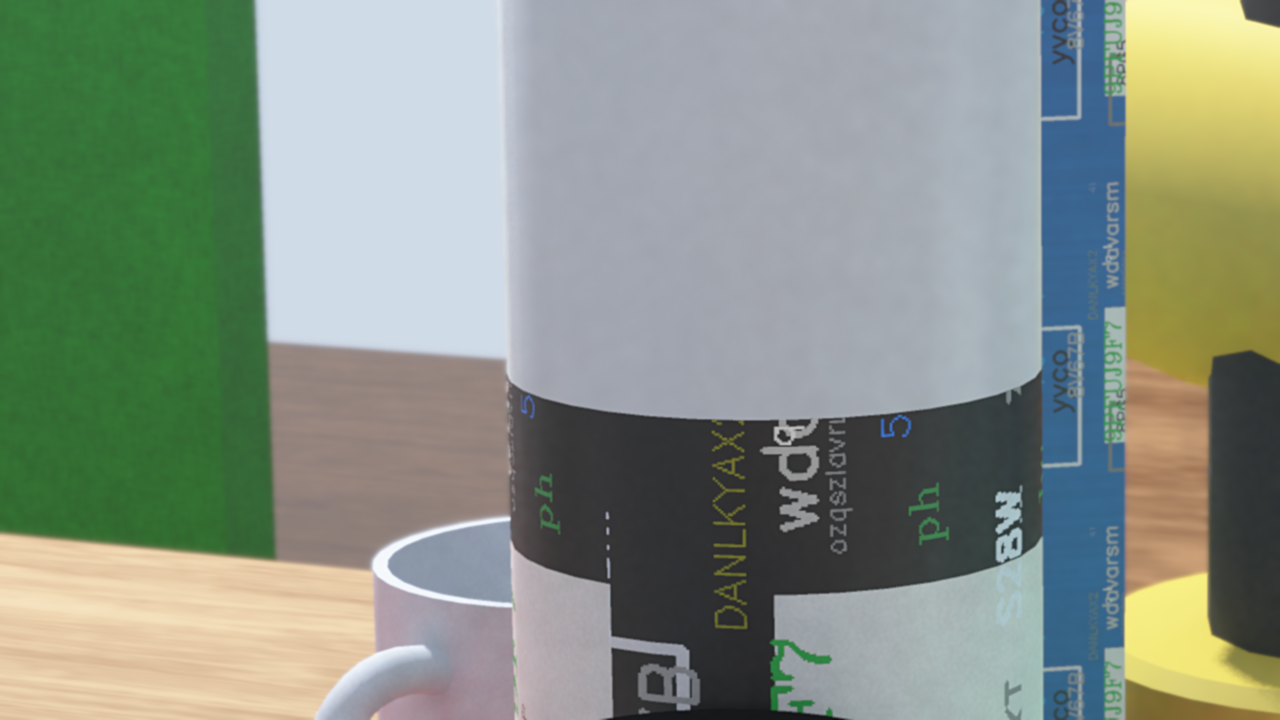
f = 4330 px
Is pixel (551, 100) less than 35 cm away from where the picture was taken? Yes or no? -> no
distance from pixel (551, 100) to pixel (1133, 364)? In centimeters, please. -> 221.2 cm
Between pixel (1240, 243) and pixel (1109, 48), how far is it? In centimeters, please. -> 9.3 cm
